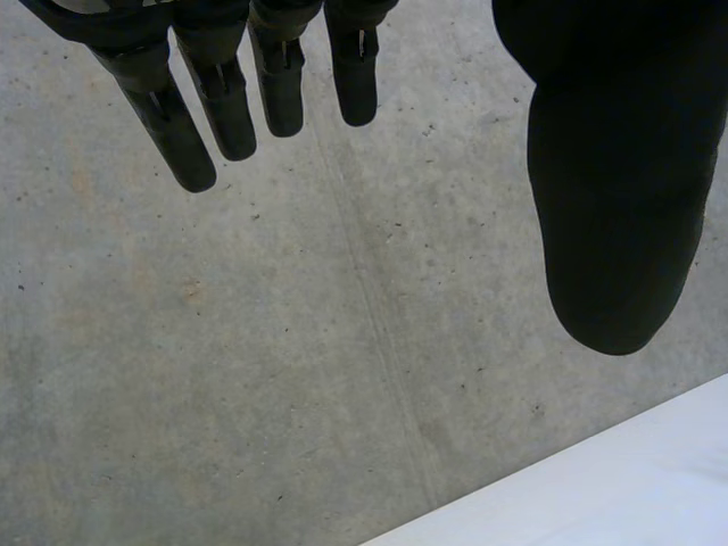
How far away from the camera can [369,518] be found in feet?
2.075

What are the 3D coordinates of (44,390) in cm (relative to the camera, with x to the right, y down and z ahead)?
(-40.3, 14.4, 55.7)

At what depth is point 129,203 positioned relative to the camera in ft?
2.011

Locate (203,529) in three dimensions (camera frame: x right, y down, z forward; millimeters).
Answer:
(-212, 330, 578)

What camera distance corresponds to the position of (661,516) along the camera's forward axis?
0.473m

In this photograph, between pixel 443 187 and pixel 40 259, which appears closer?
pixel 40 259

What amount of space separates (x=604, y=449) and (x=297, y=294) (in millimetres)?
521

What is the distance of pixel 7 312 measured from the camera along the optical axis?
0.559 meters

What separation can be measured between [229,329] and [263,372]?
77 millimetres

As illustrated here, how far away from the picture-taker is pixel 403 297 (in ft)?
2.274

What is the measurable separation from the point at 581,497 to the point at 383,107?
0.633 meters

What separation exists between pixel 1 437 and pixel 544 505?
2.233 ft

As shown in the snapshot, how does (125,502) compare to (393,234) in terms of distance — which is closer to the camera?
(125,502)

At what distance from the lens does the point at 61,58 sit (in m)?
0.618

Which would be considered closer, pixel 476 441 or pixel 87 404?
pixel 87 404

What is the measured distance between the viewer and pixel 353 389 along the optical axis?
653 millimetres

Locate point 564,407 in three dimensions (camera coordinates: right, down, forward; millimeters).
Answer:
(330, 217, 735)

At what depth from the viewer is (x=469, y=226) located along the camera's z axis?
740mm

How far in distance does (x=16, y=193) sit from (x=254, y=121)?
0.329m

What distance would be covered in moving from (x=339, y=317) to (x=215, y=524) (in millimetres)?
320

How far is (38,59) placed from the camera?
2.002ft
